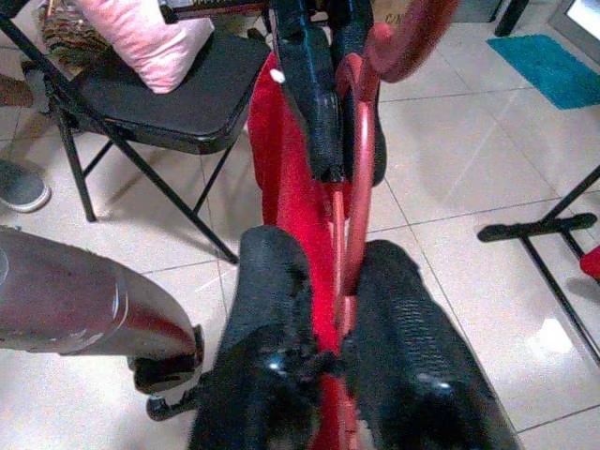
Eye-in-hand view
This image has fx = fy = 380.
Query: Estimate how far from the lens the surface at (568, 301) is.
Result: 37.0 inches.
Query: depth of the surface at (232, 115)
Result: 31.0 inches.
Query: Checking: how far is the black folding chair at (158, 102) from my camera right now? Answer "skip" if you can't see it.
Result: 30.3 inches.
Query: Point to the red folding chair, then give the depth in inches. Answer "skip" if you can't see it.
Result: skip
